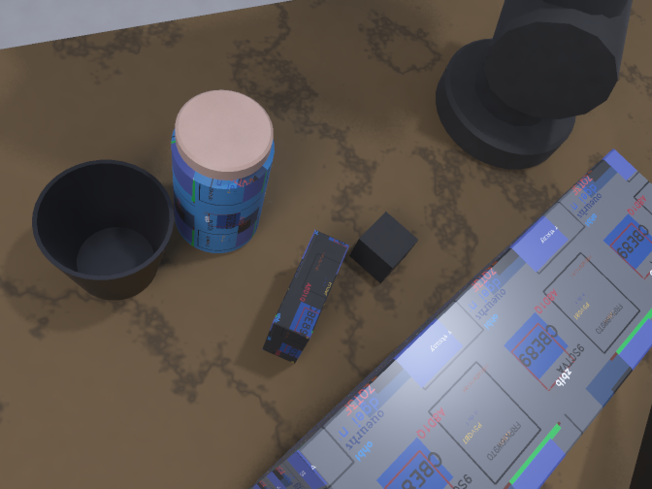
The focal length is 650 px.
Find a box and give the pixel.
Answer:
(306,297)

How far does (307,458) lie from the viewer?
192mm

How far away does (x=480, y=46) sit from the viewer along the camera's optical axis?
0.640 metres

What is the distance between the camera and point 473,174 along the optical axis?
0.619 metres

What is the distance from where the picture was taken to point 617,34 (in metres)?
0.492

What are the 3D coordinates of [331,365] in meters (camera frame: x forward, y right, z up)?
(0.516, 0.004, -0.096)

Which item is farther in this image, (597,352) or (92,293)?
(92,293)

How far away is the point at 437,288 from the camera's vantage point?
0.561 metres

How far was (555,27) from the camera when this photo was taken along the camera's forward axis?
1.571 ft

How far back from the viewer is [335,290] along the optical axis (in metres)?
0.543

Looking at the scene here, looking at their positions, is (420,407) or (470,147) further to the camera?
(470,147)

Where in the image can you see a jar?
(220,169)

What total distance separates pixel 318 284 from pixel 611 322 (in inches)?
10.14

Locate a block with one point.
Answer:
(382,246)

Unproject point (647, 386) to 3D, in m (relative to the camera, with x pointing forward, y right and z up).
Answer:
(0.561, 0.283, -0.125)

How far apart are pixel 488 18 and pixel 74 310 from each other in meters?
0.519

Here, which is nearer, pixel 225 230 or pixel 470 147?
pixel 225 230

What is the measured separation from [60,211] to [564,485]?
1.438 feet

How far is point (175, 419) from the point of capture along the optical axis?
1.568 feet

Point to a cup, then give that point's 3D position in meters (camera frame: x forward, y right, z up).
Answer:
(105, 226), at (0.521, -0.175, 0.014)

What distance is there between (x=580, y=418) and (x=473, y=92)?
45.3 cm
